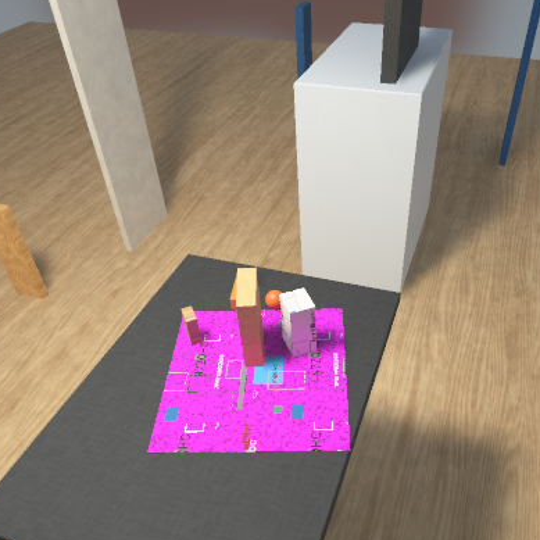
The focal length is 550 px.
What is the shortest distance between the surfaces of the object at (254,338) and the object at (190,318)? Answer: ~3.3 in.
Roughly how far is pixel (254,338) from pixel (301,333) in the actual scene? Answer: ~3.5 in.
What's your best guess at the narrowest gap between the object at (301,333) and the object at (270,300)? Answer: ~2.9 in.
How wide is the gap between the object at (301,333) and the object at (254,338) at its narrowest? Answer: ~1.5 in.
